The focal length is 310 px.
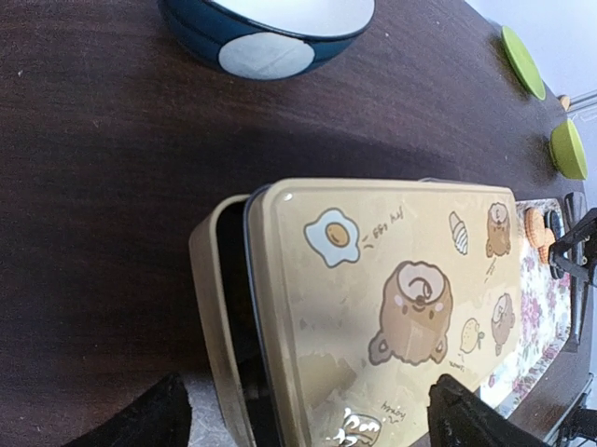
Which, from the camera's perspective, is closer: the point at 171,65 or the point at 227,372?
the point at 227,372

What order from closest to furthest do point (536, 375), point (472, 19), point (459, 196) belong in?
point (459, 196), point (536, 375), point (472, 19)

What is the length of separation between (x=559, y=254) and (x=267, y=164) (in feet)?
0.726

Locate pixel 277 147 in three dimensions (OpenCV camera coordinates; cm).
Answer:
(-1.6, -4.7, 16.7)

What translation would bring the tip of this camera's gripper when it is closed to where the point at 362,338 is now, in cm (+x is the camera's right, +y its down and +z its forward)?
(1.9, -1.5, 1.3)

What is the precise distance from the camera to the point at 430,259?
0.431ft

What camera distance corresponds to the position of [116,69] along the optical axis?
0.127 meters

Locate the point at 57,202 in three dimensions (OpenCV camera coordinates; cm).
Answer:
(-11.1, -1.4, 10.9)

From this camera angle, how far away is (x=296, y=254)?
9.7 centimetres

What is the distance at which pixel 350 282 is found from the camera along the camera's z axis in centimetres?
10.6

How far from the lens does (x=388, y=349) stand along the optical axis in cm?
11.3

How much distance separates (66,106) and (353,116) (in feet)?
0.559

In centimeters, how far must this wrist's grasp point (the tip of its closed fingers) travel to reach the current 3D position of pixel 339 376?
1.2

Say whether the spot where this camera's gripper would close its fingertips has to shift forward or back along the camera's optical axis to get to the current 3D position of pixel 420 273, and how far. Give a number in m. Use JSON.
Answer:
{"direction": "forward", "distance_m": 0.034}

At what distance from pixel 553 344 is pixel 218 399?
0.446 meters

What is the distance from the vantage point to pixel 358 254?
109 millimetres

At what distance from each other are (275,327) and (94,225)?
94 mm

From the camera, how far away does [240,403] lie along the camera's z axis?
0.091m

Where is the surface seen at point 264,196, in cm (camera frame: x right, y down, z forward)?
(-1.3, -1.1, 9.5)

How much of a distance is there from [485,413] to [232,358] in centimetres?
7.6

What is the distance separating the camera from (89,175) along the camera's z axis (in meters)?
0.118

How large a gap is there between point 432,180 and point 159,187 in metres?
0.191

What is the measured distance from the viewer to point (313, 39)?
110mm

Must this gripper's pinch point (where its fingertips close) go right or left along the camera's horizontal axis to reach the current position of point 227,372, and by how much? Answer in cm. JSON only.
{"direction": "left", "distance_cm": 2.8}

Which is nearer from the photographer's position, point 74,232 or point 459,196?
point 74,232

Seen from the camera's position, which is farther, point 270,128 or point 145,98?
point 270,128

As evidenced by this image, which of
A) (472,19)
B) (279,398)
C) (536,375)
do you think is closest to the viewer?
(279,398)
